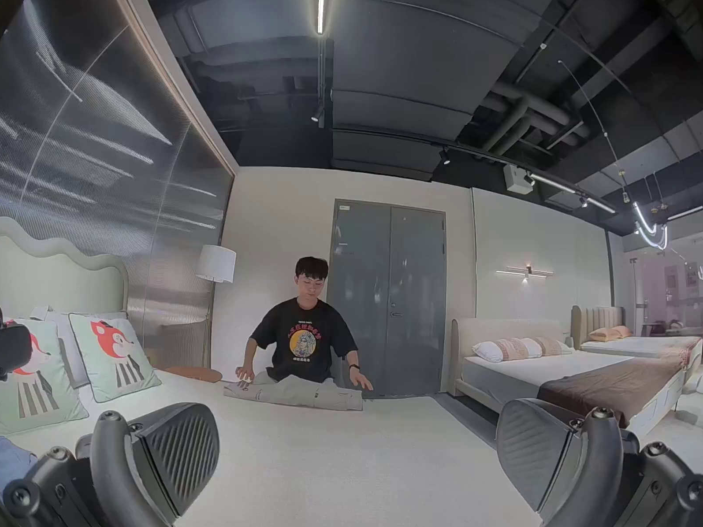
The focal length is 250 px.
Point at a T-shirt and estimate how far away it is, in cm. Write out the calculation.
Pixel: (304, 335)
Opposite edges: (272, 356), (344, 322)
Span in the image = √((344 − 272)² + (356 − 322)²) = 80 px
Physical span ≈ 50.1 cm
Distance = focal length × physical span / span in the image = 250 × 50.1 / 80 = 156.6 cm
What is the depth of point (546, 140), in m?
2.774
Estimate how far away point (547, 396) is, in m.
1.274
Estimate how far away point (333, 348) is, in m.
1.527
